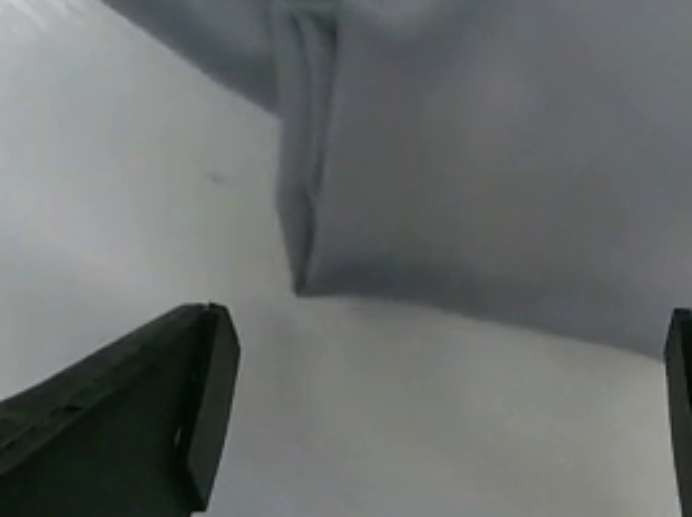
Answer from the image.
i need the depth for the spot at (575, 150) roughly 19.9 cm
i need the depth for the spot at (74, 176) roughly 18.1 cm
i need the depth for the spot at (408, 129) roughly 19.0 cm
